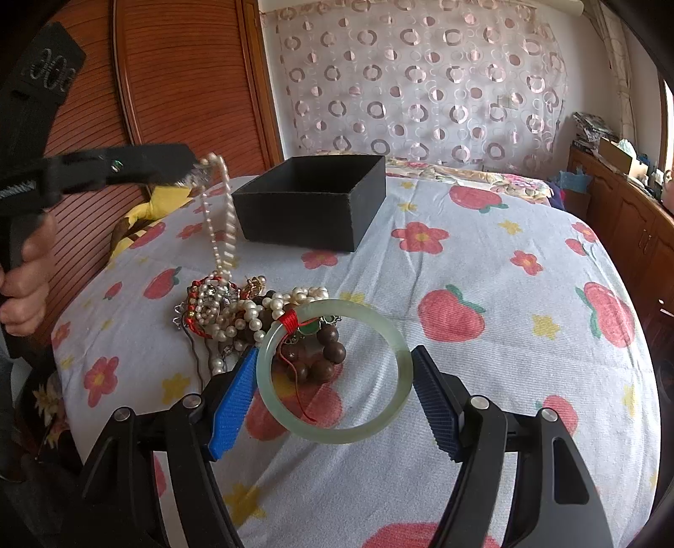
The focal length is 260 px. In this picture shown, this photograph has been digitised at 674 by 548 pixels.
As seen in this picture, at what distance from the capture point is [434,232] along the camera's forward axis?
242mm

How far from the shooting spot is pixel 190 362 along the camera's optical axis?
158mm

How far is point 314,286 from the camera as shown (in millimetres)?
203

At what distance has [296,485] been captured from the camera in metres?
0.097

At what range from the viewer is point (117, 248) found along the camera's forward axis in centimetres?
49.8

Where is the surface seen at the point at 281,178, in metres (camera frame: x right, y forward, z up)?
(-0.068, 0.304, 0.133)

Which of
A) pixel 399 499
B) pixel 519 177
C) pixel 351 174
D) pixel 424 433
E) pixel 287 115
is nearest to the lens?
pixel 399 499

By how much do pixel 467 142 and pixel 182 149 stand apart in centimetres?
208.4

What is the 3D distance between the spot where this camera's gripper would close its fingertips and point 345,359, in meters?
0.024

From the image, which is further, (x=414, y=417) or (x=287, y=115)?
(x=287, y=115)

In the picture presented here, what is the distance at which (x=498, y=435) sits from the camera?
0.177ft

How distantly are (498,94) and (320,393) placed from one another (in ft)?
6.956

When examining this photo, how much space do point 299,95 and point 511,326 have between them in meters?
2.332

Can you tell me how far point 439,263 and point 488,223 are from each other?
4.13 inches

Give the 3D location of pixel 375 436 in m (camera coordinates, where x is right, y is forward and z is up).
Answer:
(0.020, 0.113, -0.076)

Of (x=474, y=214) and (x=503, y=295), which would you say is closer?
(x=503, y=295)

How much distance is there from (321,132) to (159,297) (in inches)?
85.72

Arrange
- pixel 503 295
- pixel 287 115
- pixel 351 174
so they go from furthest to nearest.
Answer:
pixel 287 115 → pixel 351 174 → pixel 503 295

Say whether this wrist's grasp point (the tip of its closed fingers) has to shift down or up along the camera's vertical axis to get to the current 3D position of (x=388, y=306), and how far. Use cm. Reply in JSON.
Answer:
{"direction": "up", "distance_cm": 2.1}

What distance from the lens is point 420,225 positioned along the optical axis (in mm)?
253

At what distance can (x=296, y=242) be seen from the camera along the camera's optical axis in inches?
9.55

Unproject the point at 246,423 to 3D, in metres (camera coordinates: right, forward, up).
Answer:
(-0.050, 0.124, -0.078)

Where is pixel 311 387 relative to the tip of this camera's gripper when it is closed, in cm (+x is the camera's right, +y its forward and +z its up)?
(-1.5, 1.0, -2.2)

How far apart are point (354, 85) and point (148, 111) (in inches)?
62.54

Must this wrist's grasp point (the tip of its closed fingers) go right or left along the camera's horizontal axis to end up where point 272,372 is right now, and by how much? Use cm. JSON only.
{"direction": "left", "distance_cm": 4.0}

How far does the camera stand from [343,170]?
29.5 cm

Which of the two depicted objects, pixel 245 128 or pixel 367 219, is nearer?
pixel 367 219
